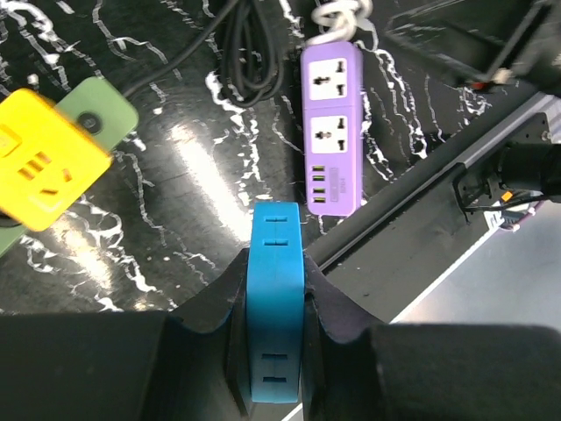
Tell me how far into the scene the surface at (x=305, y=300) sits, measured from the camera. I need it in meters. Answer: Roughly 0.09m.
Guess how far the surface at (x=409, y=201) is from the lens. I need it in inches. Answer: Its depth is about 17in.
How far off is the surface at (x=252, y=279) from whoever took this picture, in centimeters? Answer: It's roughly 10cm from the lens.
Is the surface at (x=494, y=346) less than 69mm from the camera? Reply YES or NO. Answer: YES
